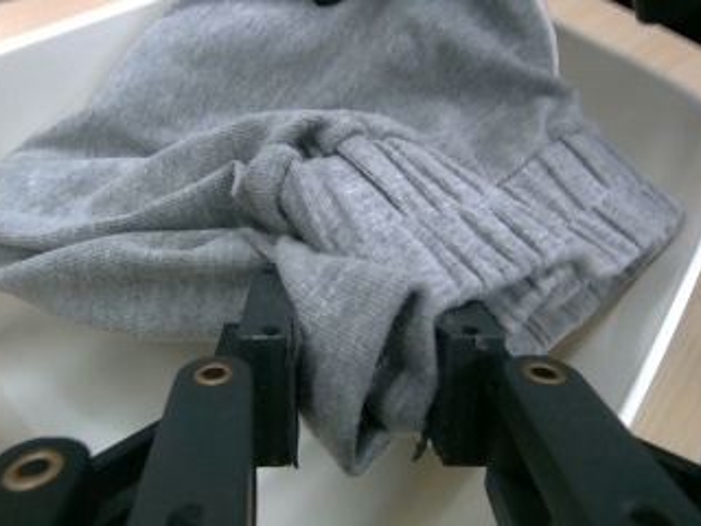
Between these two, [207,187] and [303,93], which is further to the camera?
[303,93]

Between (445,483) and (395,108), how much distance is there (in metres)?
0.14

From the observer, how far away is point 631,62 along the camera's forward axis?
21.3 cm

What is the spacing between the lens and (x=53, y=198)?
141 mm

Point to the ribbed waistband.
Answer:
[461,235]

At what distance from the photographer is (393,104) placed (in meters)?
0.17

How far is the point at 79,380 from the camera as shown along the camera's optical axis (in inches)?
7.06

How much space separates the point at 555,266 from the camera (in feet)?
0.40

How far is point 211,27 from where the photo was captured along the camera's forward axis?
0.571 feet

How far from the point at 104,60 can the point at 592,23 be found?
0.45 metres

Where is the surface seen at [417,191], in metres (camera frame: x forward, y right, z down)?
(0.114, 0.015, -0.017)

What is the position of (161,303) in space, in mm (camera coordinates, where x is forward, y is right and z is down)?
(123, -51, 11)

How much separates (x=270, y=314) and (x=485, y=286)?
0.141 ft

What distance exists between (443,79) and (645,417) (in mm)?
179

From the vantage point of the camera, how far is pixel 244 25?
0.17 m

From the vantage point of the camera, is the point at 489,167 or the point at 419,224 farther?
the point at 489,167

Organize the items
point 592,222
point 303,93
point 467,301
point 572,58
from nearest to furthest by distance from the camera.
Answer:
point 467,301
point 592,222
point 303,93
point 572,58

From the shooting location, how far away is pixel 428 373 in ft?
0.29
